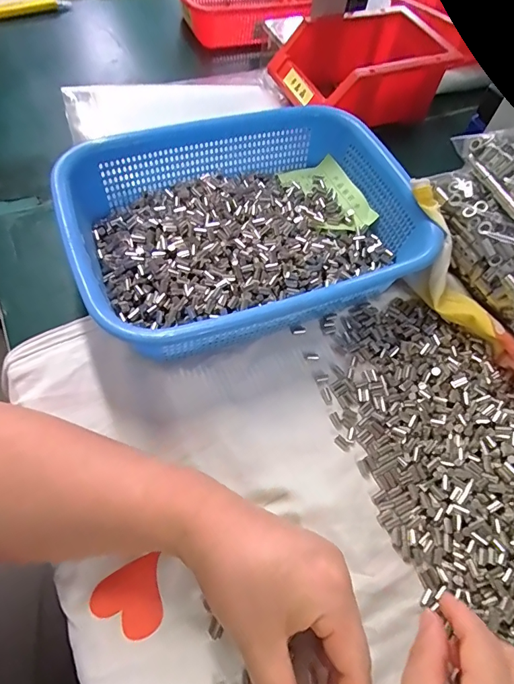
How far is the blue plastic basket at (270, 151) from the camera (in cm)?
36.5
